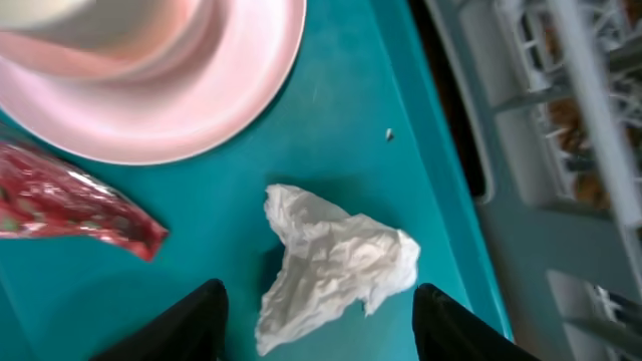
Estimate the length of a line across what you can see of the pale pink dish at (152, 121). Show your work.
Physical size: about 14.9 cm
Edge pixels: (27, 128), (296, 52)
Size in pixels = sqrt((296 - 27)^2 + (128 - 52)^2) = 280 px
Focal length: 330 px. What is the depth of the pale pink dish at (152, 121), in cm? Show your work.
Distance = focal length * physical size / size in pixels = 330 * 14.9 / 280 = 17.6 cm
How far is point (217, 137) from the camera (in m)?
0.18
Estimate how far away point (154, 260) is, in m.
0.20
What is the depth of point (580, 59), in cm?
11.0
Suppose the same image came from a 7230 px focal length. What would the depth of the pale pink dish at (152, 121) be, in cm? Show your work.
Distance = focal length * physical size / size in pixels = 7230 * 14.9 / 280 = 384.7 cm
